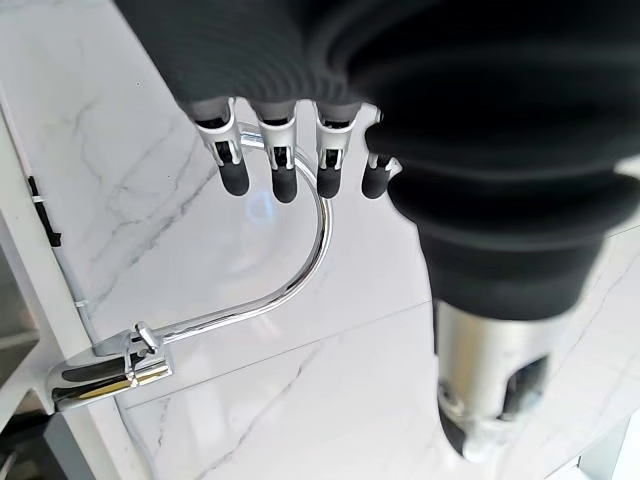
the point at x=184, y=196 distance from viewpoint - 16.4 in
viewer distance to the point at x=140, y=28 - 2.4 in
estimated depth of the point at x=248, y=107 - 16.6 in
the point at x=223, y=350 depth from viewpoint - 19.0 in
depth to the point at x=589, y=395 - 39.6 in
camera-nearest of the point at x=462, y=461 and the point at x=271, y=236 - the point at x=271, y=236
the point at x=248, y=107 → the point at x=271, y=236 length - 7.1 in
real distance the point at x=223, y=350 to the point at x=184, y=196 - 9.3 in
